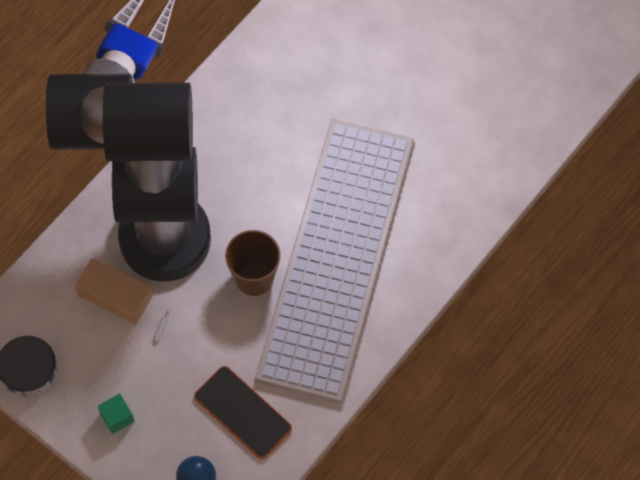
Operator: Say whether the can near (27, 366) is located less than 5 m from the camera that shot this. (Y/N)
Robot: Y
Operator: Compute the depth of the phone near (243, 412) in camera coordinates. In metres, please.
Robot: Looks like 2.7 m.
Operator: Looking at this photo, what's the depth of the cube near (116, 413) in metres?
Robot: The depth is 2.7 m.
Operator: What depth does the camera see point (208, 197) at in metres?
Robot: It's 2.8 m away.
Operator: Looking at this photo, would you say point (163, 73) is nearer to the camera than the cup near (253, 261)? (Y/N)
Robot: N
